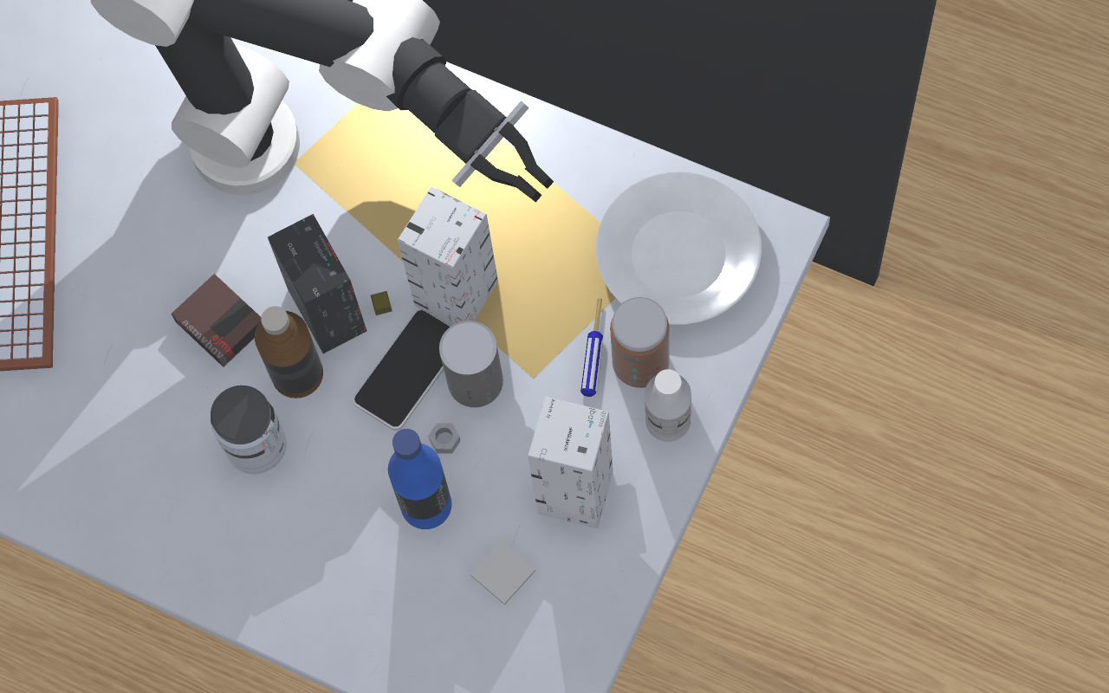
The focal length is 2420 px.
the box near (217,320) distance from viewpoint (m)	2.89
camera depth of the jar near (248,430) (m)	2.75
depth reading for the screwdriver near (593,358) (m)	2.86
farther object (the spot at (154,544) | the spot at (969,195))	spot at (969,195)
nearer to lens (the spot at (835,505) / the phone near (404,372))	phone near (404,372)
